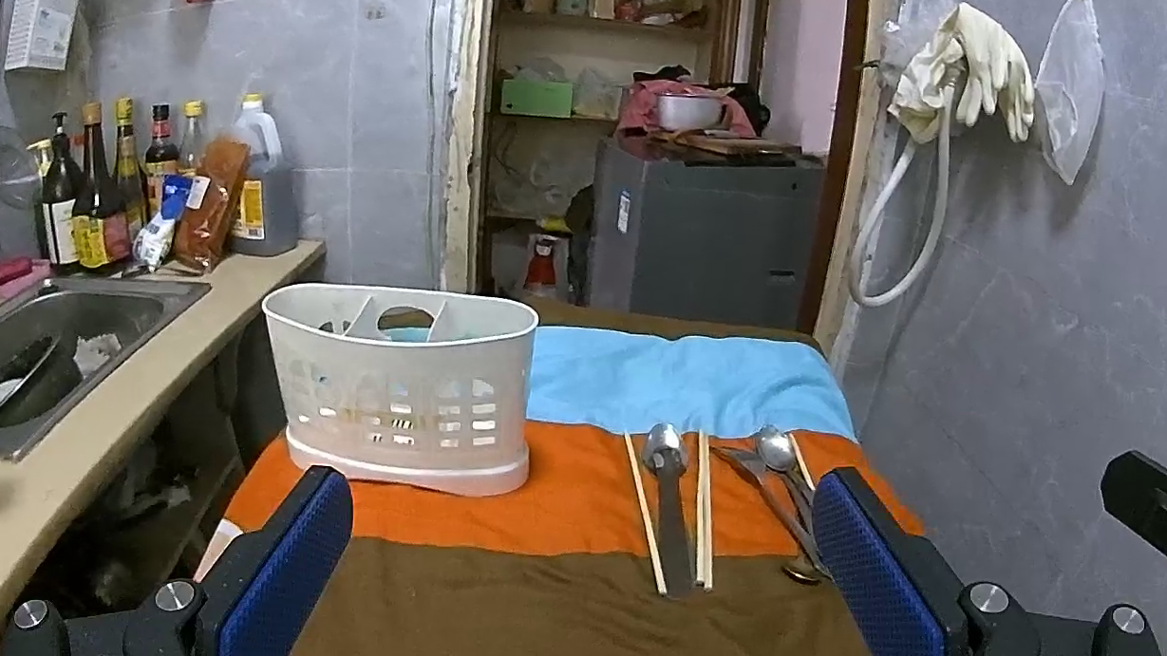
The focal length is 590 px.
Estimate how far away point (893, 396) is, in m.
1.011
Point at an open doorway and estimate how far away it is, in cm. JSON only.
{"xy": [669, 48], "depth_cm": 206.2}
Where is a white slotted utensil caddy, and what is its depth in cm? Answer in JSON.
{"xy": [402, 391], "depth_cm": 35.1}
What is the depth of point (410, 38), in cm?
80.1
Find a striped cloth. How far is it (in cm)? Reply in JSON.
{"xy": [536, 637], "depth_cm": 28.2}
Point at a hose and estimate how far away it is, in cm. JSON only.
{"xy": [952, 87], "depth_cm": 71.0}
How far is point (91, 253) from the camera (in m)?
0.656
